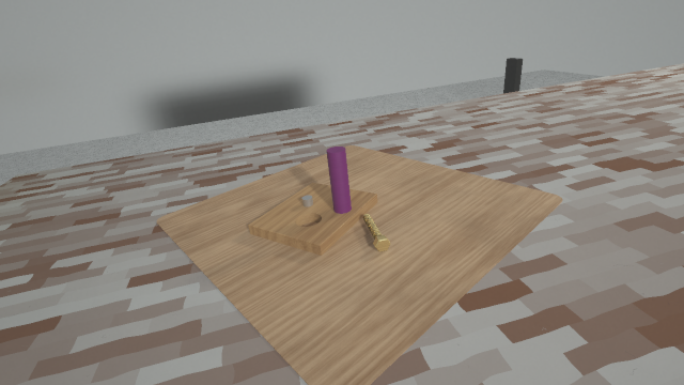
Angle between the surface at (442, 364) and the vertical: 90°
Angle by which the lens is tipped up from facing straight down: 65°
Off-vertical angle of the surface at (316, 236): 90°
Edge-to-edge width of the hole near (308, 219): 3cm
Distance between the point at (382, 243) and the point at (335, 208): 7cm
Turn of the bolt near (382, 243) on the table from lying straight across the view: 78°
